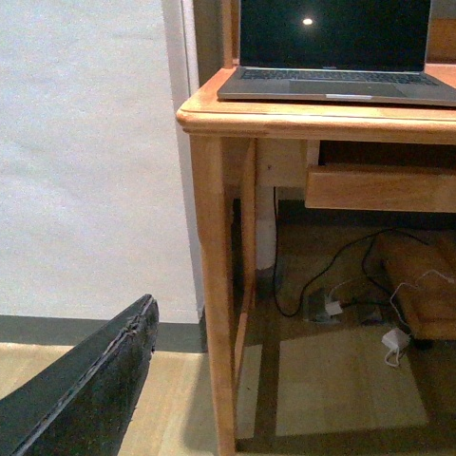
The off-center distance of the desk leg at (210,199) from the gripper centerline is 8.6 centimetres left.
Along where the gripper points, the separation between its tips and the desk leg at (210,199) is 34.3 centimetres.
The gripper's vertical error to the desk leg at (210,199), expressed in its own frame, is 12.6 centimetres down.
